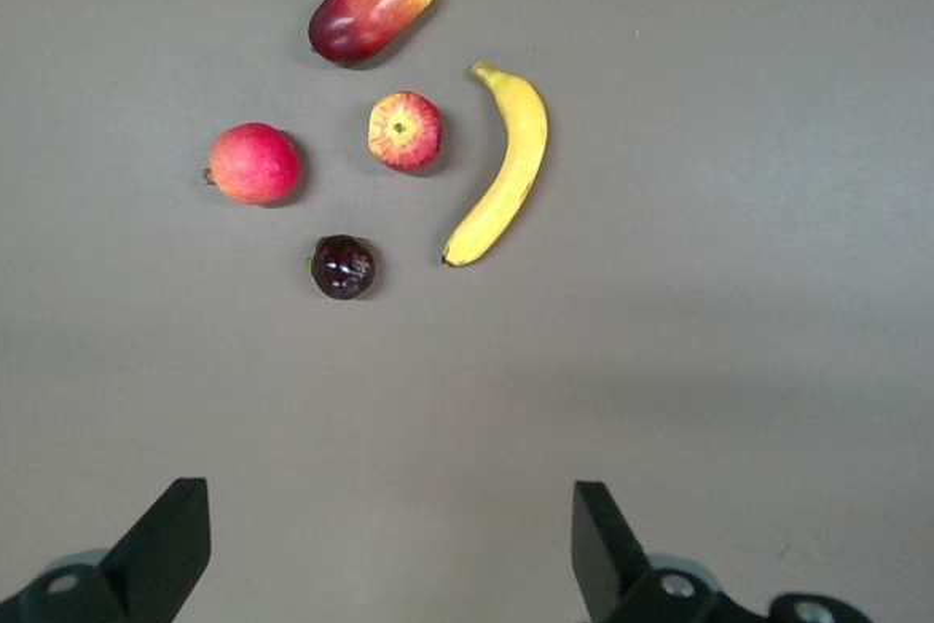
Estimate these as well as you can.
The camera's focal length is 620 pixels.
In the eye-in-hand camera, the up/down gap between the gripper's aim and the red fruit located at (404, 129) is 15.8 cm up.
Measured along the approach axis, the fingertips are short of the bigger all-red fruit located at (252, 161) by 39.5 cm.
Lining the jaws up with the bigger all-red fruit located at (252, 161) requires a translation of 14.7 cm to the left and 13.2 cm up.
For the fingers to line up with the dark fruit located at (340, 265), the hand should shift 7.1 cm to the left.
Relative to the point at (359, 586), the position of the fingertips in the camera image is higher.
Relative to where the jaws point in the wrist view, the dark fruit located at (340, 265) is 4.0 cm up.
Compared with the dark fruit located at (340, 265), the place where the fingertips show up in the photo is lower.
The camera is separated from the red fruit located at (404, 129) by 53.4 cm.
